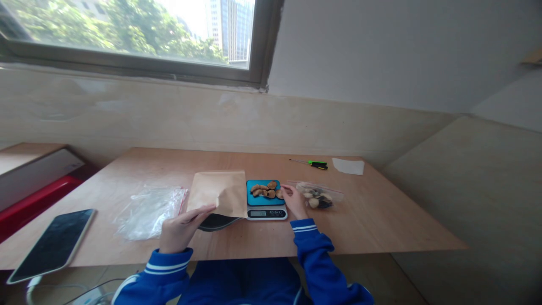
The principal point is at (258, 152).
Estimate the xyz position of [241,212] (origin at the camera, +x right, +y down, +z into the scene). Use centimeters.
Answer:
(-4.4, 20.4, 34.8)

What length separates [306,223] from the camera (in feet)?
1.128

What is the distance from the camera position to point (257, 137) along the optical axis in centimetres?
63.1

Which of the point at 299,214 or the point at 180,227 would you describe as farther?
the point at 299,214

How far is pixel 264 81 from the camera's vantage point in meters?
0.465

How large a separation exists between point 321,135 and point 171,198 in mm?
681

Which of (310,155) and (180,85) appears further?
(310,155)

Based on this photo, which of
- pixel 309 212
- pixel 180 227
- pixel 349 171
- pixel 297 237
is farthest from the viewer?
pixel 349 171

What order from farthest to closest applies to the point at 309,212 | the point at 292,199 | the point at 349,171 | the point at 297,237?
the point at 349,171
the point at 309,212
the point at 292,199
the point at 297,237

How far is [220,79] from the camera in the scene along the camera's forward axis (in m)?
0.453

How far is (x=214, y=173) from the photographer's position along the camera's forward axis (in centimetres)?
48.1

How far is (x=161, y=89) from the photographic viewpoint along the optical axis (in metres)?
0.459

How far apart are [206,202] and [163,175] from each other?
29.1 cm

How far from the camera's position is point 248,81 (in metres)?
0.465

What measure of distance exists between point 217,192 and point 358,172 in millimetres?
667

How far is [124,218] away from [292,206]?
46.0 cm

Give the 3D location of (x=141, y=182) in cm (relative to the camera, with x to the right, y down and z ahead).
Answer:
(-41.3, 13.8, 47.6)

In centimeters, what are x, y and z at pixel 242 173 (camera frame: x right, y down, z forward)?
(-6.0, 10.1, 50.5)

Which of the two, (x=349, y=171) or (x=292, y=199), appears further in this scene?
(x=349, y=171)

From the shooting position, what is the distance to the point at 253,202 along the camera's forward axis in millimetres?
440

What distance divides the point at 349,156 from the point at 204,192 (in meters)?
0.775

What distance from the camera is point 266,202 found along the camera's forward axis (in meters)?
0.445

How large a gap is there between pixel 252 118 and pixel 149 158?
0.513 m
